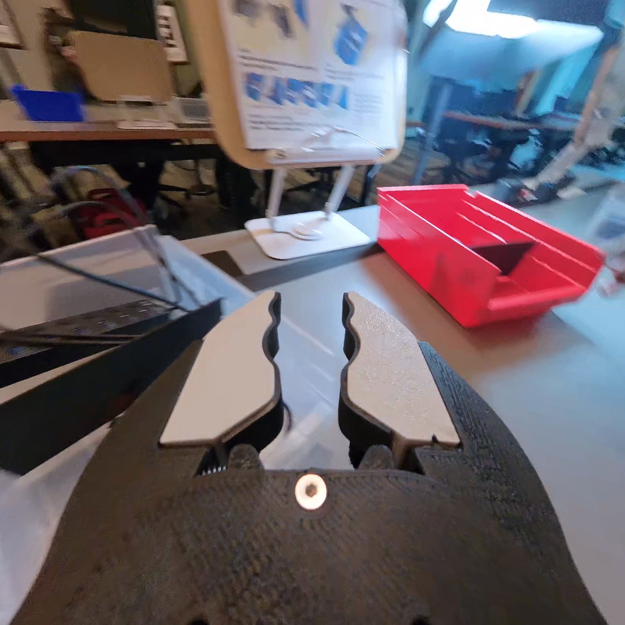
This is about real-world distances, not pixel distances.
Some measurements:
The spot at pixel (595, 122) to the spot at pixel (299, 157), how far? 1060 mm.
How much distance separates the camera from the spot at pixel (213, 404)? 71 mm.
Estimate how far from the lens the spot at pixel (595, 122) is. 817 mm.
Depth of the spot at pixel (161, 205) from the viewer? 2003 mm.
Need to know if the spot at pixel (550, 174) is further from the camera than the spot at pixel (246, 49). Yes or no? Yes.
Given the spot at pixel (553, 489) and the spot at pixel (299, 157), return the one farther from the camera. The spot at pixel (299, 157).
